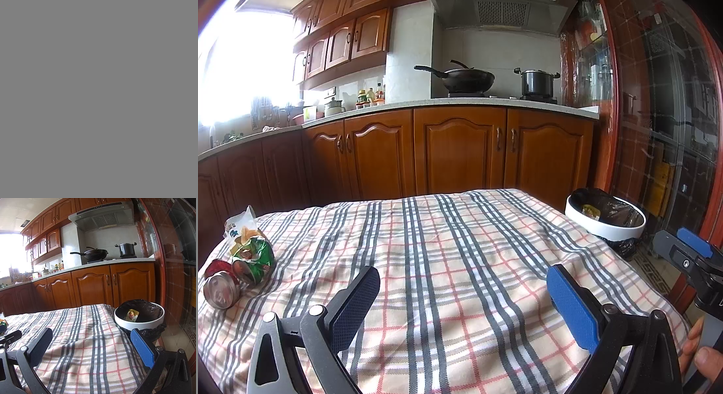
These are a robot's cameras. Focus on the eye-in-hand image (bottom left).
### What is the distance between the camera and the white trash bin at [139, 325]? Reply in plain English.
24.4 centimetres, roughly.

### What's the z-distance of the point at [118, 237] from the camera? Reply in plain English.
Depth: 124.4 centimetres.

### What's the depth to the yellow packet at [131, 315]? Reply in plain English.
The yellow packet at [131, 315] sits about 36.8 centimetres away.

### Is the point at [38, 280] less than 300 centimetres from the camera? (yes/no)
Yes

